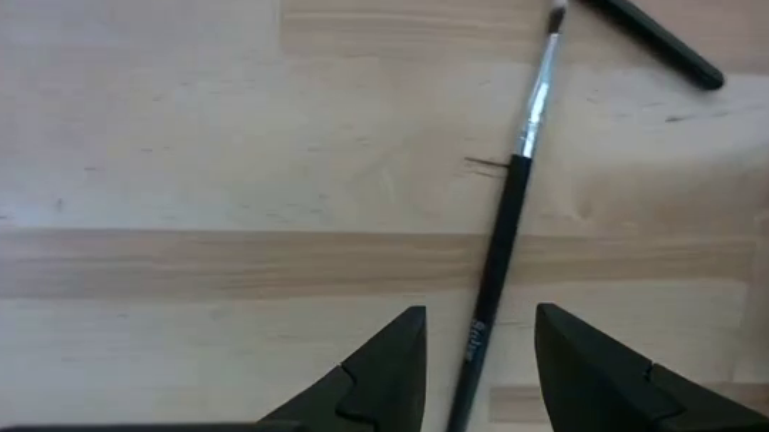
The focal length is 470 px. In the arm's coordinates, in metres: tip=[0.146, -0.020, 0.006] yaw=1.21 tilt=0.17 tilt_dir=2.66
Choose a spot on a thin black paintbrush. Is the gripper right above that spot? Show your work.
Thin black paintbrush: at (501, 240)
Spot straight below the gripper: (482, 303)
Gap right in the picture ≈ 0.005 m
Gap up in the picture ≈ 0.018 m
Picture right, in the arm's axes = (cos(yaw), sin(yaw)) = (cos(1.21), sin(1.21)) = (0.353, 0.936)
Picture up, in the arm's axes = (-sin(yaw), cos(yaw)) = (-0.936, 0.353)
Move = gap right × picture right + gap up × picture up = 0.005 × (0.353, 0.936) + 0.018 × (-0.936, 0.353) = (-0.015, 0.011) m
New position = tip + move = (0.146, -0.020) + (-0.015, 0.011) = (0.131, -0.009) m
Distance to move = √((-0.015)² + 0.011²) = 0.019 m
Lined up (within 0.02 m)? 0.019 < 0.02, so yes
